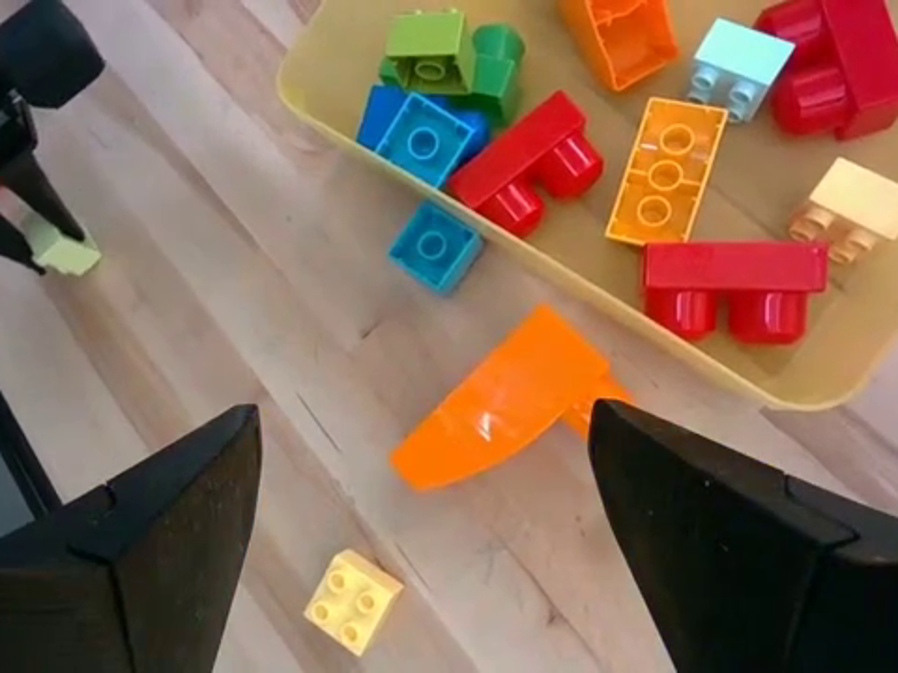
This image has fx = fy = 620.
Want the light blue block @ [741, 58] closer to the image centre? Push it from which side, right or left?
right

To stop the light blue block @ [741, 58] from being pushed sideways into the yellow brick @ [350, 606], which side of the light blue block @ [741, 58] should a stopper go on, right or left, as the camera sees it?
left

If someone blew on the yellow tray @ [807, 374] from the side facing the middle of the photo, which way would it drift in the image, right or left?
right

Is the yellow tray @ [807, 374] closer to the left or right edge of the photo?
right

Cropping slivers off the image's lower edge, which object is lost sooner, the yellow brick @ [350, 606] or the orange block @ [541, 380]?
the yellow brick

